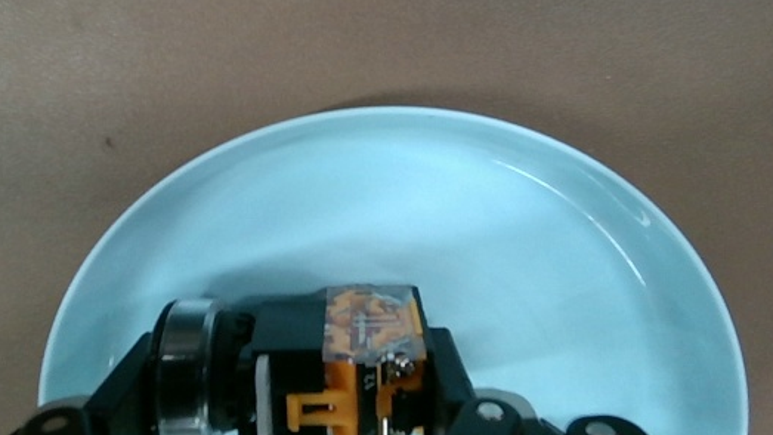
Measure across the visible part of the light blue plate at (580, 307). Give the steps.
True span ≈ 15.4 cm
Edges: (103, 238), (727, 316)
Span in pixels = √((727 − 103)² + (316 − 238)²) = 629 px
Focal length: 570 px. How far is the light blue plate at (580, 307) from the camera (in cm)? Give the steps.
Depth = focal length × true span / span in pixels = 570 × 15.4 / 629 = 14.0 cm
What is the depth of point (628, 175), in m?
0.151
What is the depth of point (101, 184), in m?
0.156
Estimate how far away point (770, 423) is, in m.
0.166
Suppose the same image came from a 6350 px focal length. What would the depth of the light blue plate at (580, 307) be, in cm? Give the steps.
Depth = focal length × true span / span in pixels = 6350 × 15.4 / 629 = 155.5 cm
